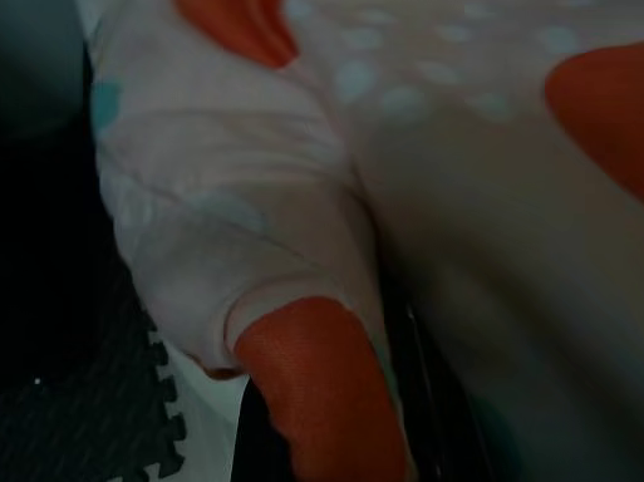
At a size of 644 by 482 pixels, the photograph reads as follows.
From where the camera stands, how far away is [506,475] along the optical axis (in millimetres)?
71

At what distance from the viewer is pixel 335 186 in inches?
3.79

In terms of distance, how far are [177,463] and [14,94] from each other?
68.3 cm

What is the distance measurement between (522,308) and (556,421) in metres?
0.016

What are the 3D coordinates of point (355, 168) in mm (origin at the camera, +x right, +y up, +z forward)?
(7, 14, 99)

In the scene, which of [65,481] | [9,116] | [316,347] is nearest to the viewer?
[316,347]

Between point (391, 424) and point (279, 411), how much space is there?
14mm

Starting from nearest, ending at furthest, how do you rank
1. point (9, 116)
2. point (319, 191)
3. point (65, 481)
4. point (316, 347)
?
point (316, 347) → point (319, 191) → point (65, 481) → point (9, 116)

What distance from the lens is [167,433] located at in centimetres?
57.6

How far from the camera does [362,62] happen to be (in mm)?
105

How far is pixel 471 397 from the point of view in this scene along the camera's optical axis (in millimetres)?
73

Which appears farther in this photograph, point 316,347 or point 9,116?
point 9,116

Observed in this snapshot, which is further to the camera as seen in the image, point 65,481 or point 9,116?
point 9,116

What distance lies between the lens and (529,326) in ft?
0.241

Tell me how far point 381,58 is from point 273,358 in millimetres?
69

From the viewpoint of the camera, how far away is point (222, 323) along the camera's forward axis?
6.6cm

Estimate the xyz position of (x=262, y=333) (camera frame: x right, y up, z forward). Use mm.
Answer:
(-7, -11, 62)

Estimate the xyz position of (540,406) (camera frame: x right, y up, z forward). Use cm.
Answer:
(3.0, -2.3, 7.2)

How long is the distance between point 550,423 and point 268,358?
4.1 cm

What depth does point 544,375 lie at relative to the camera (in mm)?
72

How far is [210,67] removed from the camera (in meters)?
0.120

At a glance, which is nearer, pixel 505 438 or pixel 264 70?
pixel 505 438

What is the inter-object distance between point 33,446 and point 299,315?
2.218 feet
